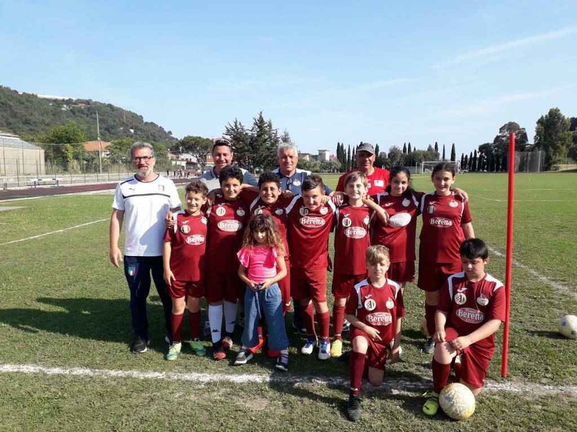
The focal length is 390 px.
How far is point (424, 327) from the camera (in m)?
4.020
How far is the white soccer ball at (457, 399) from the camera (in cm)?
262.7
